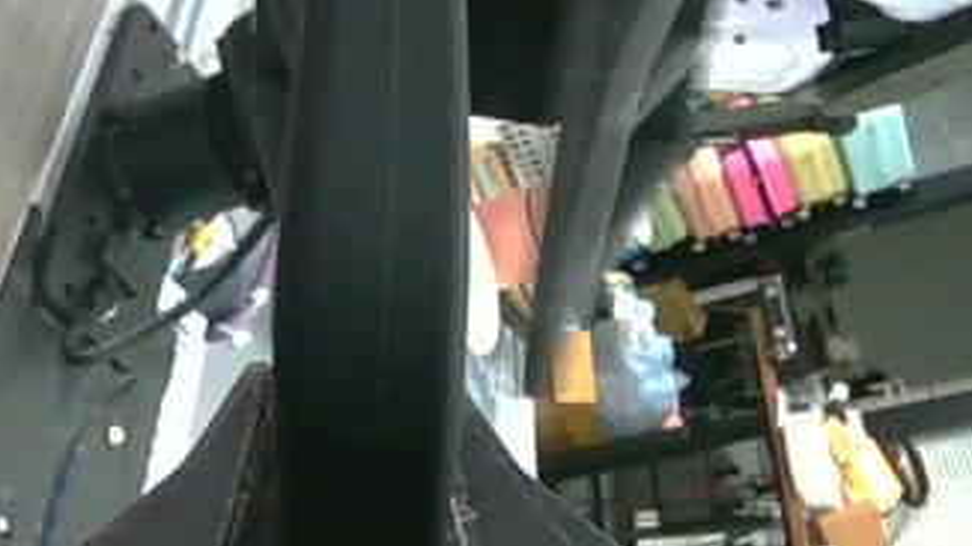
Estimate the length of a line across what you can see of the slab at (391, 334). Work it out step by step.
Actual span ≈ 1.2 cm
Opposite edges: (274, 330), (462, 337)
Apparent span = √((462 - 274)² + (337 - 330)²) = 188 px
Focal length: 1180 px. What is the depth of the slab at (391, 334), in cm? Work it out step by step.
Distance = focal length × actual span / apparent span = 1180 × 1.2 / 188 = 7.5 cm
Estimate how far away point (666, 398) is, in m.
3.554
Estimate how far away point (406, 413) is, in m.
0.075
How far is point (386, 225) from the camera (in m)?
0.072
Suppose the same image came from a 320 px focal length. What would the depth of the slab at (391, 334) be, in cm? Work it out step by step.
Distance = focal length × actual span / apparent span = 320 × 1.2 / 188 = 2.0 cm
